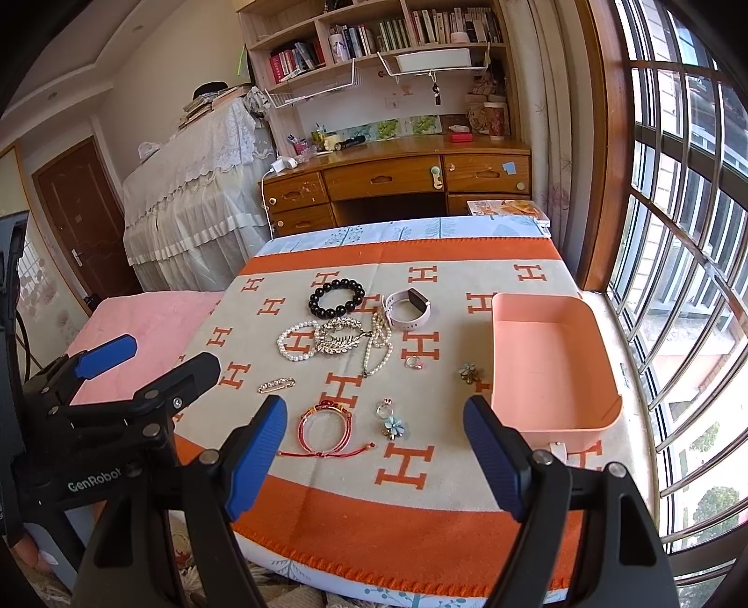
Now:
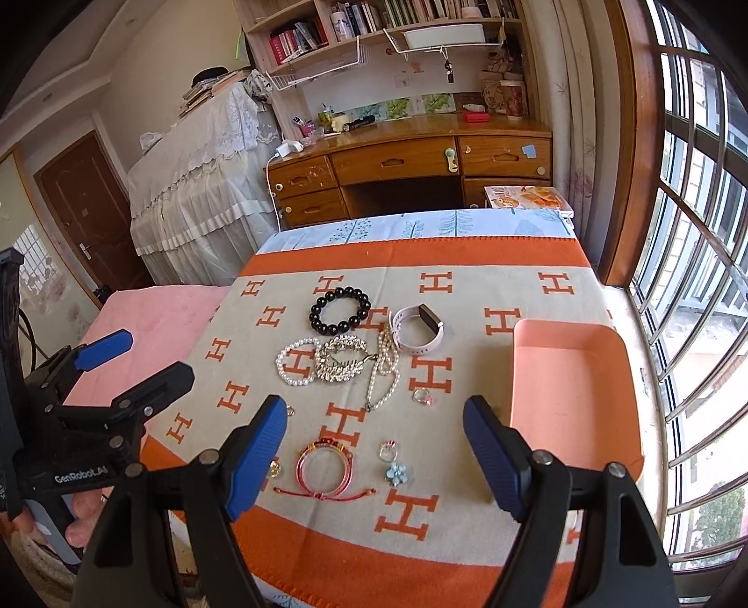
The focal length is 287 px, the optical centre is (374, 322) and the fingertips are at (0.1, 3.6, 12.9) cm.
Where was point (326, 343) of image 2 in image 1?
[324, 324]
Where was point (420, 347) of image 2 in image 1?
[410, 322]
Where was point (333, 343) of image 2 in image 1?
[331, 324]
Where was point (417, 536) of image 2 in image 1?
[416, 485]
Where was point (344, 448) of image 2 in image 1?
[344, 408]
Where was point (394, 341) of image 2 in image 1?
[387, 319]
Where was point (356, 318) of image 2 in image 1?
[352, 303]
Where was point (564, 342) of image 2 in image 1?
[538, 315]
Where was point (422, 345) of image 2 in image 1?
[412, 320]
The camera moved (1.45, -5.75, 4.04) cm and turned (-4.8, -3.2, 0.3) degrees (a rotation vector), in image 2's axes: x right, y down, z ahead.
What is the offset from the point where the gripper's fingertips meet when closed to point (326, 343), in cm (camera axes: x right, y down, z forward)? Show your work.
Match in image 1: (324, 324)
Lens distortion: small
Without the rotation = (324, 324) rotated by (4.8, 3.2, -0.3) degrees = (340, 300)
Parallax in y = 300 - 343 = -43 px
Pixels from centre = 300 - 322 = -22 px
Depth = (focal length · move down - pixels from centre · move ahead) / parallax = (287 · (-5.75) - (-22) · 4.04) / (-43) = (-1650.25 - (-88.88)) / (-43) = -1561.37 / (-43) = 36.3 cm
Right of the camera ≈ -6.3 cm
Down from the camera ≈ 2.7 cm
From the fingertips = (right, down, depth) - fingertips = (-6.3, 2.7, 36.3) - (0.1, 3.6, 12.9) = (-6.4, -0.9, 23.4) cm
Would the fingertips close on that exact spot? no
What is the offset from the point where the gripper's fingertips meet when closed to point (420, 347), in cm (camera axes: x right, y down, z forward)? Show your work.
Match in image 1: (410, 322)
Lens distortion: small
Without the rotation = (410, 322) rotated by (4.8, 3.2, -0.3) degrees = (427, 298)
Parallax in y = 298 - 347 = -49 px
Pixels from centre = 298 - 322 = -24 px
Depth = (focal length · move down - pixels from centre · move ahead) / parallax = (287 · (-5.75) - (-24) · 4.04) / (-49) = (-1650.25 - (-96.96)) / (-49) = -1553.29 / (-49) = 31.7 cm
Right of the camera = (x - centre x) · depth / focal length = (420 - 374) · 31.7 / 287 = 5.1 cm
Down from the camera = (y - centre y) · depth / focal length = (347 - 322) · 31.7 / 287 = 2.8 cm
From the fingertips = (right, down, depth) - fingertips = (5.1, 2.8, 31.7) - (0.1, 3.6, 12.9) = (5.0, -0.8, 18.8) cm
Would the fingertips close on that exact spot? no
